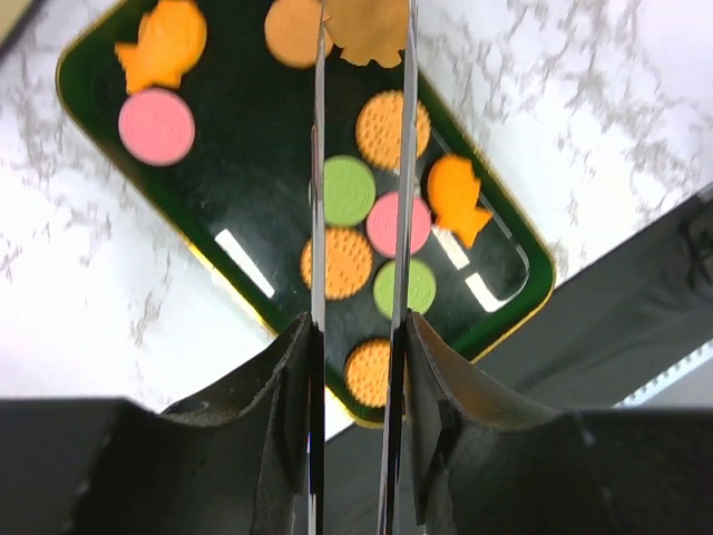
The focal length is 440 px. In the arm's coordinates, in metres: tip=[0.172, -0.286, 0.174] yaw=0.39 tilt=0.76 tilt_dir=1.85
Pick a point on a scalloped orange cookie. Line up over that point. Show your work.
Scalloped orange cookie: at (368, 362)
Where the gripper would land: (336, 270)
Offset right in the image ≈ 0.021 m
Offset up in the image ≈ -0.067 m
Image right, in the arm's axes = (cos(yaw), sin(yaw)) = (cos(0.39), sin(0.39)) = (0.925, 0.380)
Image up, in the arm's axes = (-sin(yaw), cos(yaw)) = (-0.380, 0.925)
Move = offset right * image right + offset up * image up = 0.021 * (0.925, 0.380) + (-0.067) * (-0.380, 0.925) = (0.045, -0.054) m
New position = tip + move = (0.172, -0.286) + (0.045, -0.054) = (0.217, -0.340) m
Distance to move = sqrt(0.045^2 + (-0.054)^2) = 0.070 m
Already lined up (within 0.02 m)? 0.070 >= 0.02, so no
